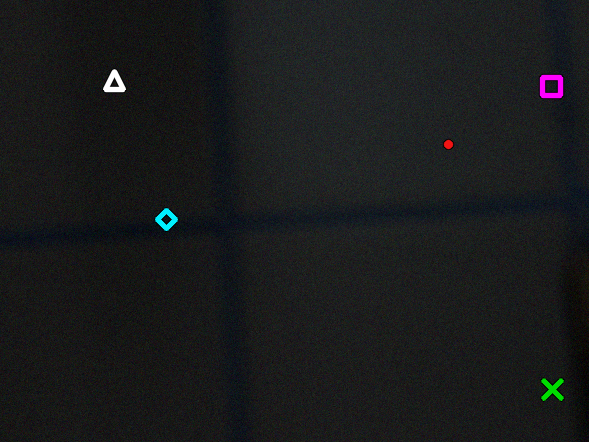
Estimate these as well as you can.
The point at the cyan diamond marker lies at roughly 18.2 inches from the camera.
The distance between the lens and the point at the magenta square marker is 19.3 inches.
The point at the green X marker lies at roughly 18.6 inches from the camera.
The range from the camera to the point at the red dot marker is 19.0 inches.
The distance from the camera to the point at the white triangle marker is 18.3 inches.
